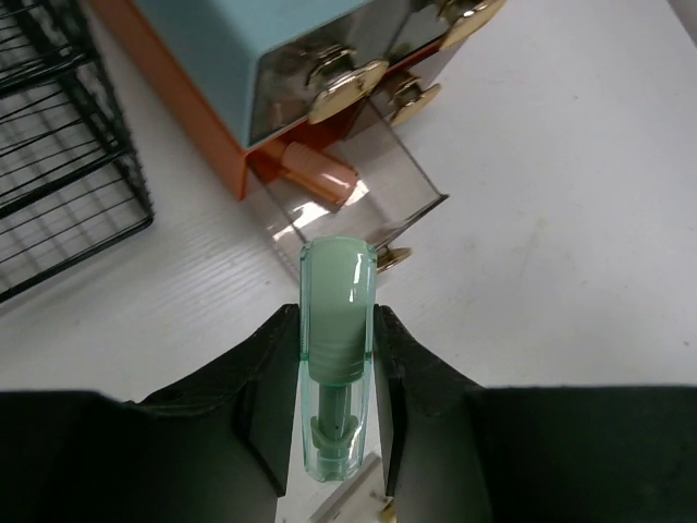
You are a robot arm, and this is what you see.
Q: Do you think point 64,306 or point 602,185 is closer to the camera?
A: point 64,306
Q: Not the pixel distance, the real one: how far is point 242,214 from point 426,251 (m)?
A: 0.128
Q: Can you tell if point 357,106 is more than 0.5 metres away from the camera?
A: no
